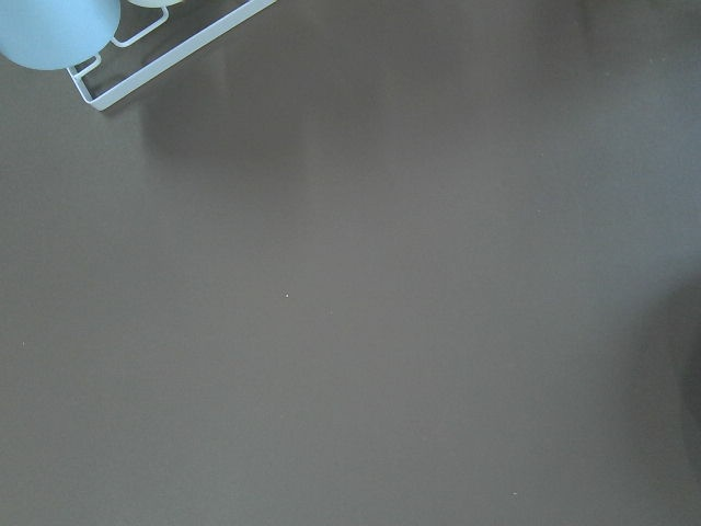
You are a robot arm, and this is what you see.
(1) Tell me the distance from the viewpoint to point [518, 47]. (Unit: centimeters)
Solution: 36.3
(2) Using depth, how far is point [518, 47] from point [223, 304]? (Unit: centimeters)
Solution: 27.9
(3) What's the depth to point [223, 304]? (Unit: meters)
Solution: 0.365
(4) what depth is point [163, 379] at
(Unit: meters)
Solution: 0.364
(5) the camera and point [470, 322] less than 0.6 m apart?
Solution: Yes.
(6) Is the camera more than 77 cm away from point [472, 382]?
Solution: No.
